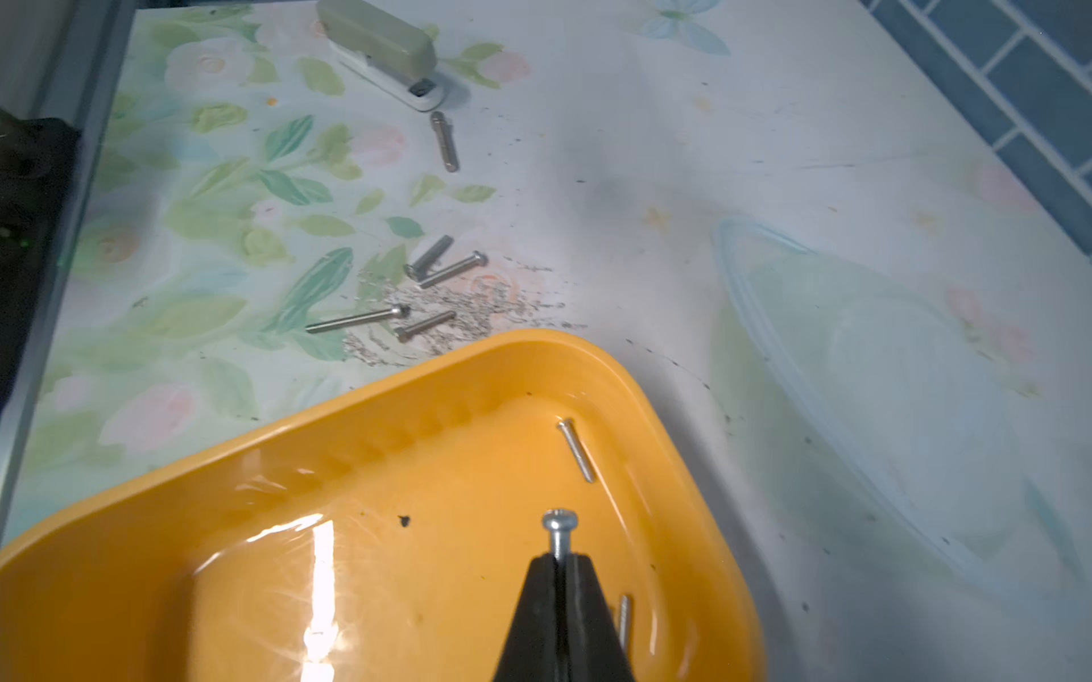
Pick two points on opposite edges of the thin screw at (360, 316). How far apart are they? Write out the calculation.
Actual size ≈ 6.1 cm
Edges: (305, 326), (409, 309)
Apparent size = √((409 - 305)² + (326 - 309)²) = 105 px
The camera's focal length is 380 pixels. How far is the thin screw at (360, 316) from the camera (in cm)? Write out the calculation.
Distance from the camera = focal length × actual size / apparent size = 380 × 6.1 / 105 = 22.1 cm
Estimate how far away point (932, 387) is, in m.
0.247
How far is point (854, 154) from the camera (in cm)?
33.1
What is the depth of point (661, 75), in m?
0.353
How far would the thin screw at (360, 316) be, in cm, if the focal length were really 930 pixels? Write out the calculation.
Distance from the camera = focal length × actual size / apparent size = 930 × 6.1 / 105 = 54.0 cm
